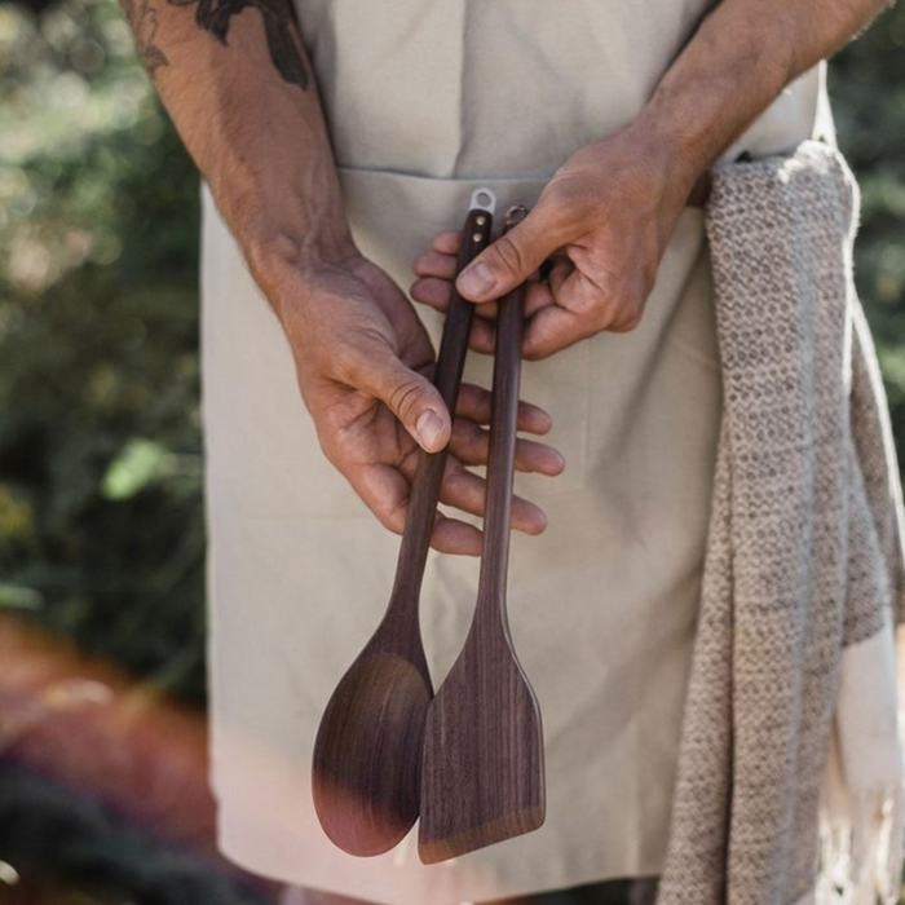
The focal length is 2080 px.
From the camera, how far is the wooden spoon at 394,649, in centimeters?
Roughly 95.9 cm
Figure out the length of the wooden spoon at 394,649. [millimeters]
Roughly 310 mm
